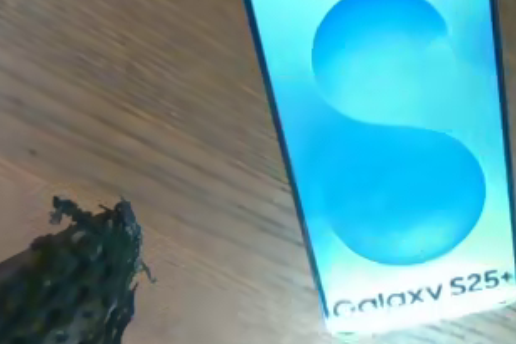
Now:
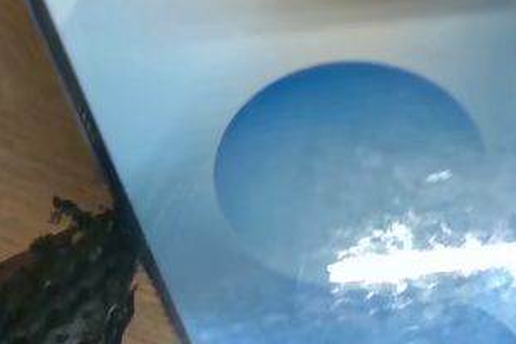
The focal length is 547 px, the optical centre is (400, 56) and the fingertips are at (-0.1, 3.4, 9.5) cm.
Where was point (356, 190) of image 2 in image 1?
[384, 67]
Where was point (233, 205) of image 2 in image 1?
[320, 70]
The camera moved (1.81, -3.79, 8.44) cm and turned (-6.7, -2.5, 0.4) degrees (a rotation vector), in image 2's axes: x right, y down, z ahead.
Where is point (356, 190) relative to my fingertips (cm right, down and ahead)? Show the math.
Match in image 1: (384, 67)
Lens distortion: small
Corrected for the turn = (384, 67) rotated by (6.7, 2.5, -0.4) degrees = (408, 3)
Shift in y = 3 - 190 = -187 px
Pixels from centre = 3 - 56 = -53 px
Depth = (focal length × move down - pixels from centre × move ahead) / shift = (547 × (-3.79) - (-53) × 8.44) / (-187) = (-2073.13 - (-447.32)) / (-187) = -1625.81 / (-187) = 8.7 cm
Right of the camera = (x - centre x) × depth / focal length = (356 - 400) × 8.7 / 547 = -0.7 cm
Down from the camera = (y - centre y) × depth / focal length = (190 - 56) × 8.7 / 547 = 2.1 cm
From the fingertips = (right, down, depth) - fingertips = (-0.7, 2.1, 8.7) - (-0.1, 3.4, 9.5) = (-0.6, -1.3, -0.8) cm
Would the fingertips close on that exact spot? maybe
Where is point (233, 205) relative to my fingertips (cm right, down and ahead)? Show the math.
Match in image 1: (320, 70)
Lens distortion: small
Corrected for the turn = (320, 70) rotated by (6.7, 2.5, -0.4) degrees = (344, 6)
Shift in y = 6 - 205 = -199 px
Pixels from centre = 6 - 56 = -50 px
Depth = (focal length × move down - pixels from centre × move ahead) / shift = (547 × (-3.79) - (-50) × 8.44) / (-199) = (-2073.13 - (-422)) / (-199) = -1651.13 / (-199) = 8.3 cm
Right of the camera = (x - centre x) × depth / focal length = (233 - 400) × 8.3 / 547 = -2.5 cm
Down from the camera = (y - centre y) × depth / focal length = (205 - 56) × 8.3 / 547 = 2.3 cm
From the fingertips = (right, down, depth) - fingertips = (-2.5, 2.3, 8.3) - (-0.1, 3.4, 9.5) = (-2.4, -1.1, -1.2) cm
Would the fingertips close on that exact spot? maybe
